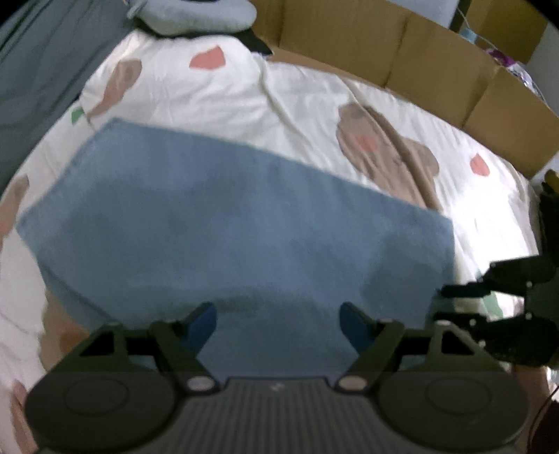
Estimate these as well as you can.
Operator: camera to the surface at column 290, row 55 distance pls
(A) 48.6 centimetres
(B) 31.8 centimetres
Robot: (A) 48.6 centimetres
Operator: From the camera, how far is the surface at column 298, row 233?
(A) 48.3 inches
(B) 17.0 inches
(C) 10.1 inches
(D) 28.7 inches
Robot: (C) 10.1 inches
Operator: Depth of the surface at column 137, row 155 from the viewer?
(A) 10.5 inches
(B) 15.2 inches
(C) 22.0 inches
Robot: (A) 10.5 inches
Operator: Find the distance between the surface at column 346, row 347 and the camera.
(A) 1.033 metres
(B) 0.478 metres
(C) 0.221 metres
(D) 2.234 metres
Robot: (C) 0.221 metres
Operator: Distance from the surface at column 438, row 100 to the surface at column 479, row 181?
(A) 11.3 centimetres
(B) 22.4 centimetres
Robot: (B) 22.4 centimetres
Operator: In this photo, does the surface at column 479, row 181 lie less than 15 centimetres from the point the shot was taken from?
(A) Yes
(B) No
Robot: (B) No
